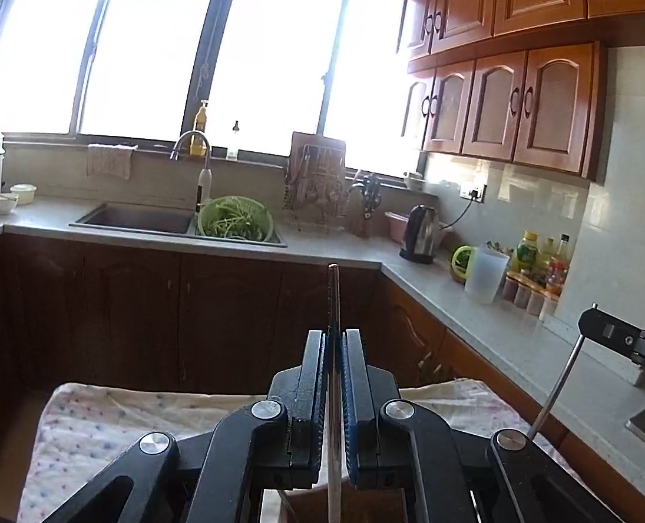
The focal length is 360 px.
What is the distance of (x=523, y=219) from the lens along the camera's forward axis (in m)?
1.331

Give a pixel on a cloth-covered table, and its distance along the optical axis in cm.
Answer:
(123, 426), 42.4 cm

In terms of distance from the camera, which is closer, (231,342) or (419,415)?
(419,415)

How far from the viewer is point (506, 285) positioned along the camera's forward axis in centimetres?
115.0

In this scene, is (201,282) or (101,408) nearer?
(101,408)

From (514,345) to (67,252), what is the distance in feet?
4.538

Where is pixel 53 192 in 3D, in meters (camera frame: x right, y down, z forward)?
(-1.312, -0.321, 1.397)

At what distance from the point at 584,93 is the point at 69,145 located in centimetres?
205.9

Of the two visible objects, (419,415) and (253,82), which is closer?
(419,415)

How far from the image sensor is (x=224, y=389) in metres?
1.364

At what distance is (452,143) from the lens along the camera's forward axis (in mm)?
1392

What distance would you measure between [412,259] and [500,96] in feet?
2.418

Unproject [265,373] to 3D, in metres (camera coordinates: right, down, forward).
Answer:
(-0.227, 0.444, 1.385)

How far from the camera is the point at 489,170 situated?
5.069 feet

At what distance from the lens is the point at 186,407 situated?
0.491 m

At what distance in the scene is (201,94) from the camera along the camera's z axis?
1.628 metres

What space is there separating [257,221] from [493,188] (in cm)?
106.2

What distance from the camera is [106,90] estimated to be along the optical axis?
150.2 cm

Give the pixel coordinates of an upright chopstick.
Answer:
[334,290]
